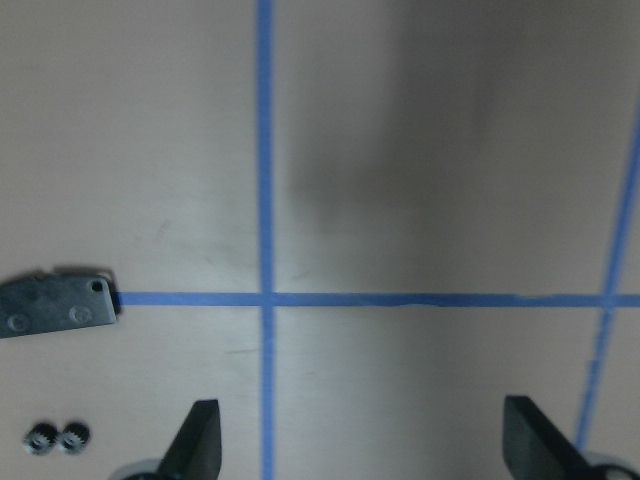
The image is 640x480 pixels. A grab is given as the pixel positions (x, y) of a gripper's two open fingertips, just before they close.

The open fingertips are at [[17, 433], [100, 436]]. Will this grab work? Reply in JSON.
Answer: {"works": true}

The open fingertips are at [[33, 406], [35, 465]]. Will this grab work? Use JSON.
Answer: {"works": true}

